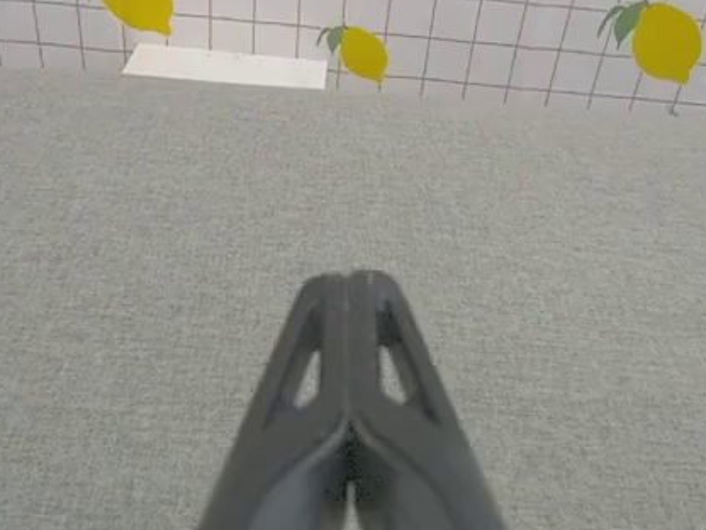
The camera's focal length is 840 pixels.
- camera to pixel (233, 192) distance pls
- approximately 34.2 cm
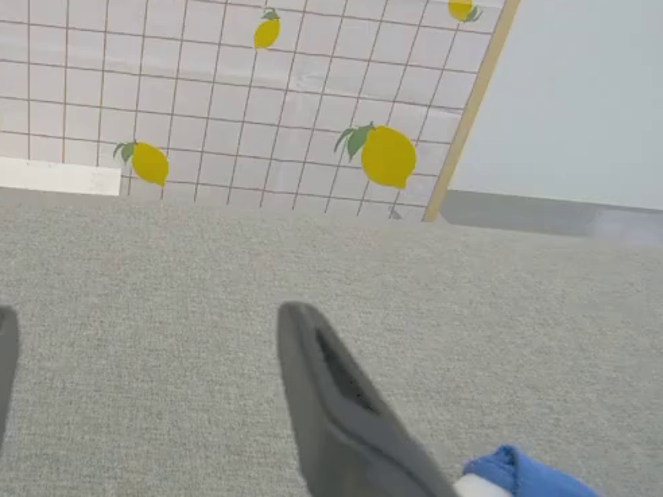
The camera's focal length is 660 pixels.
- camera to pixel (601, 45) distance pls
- approximately 119.0 cm
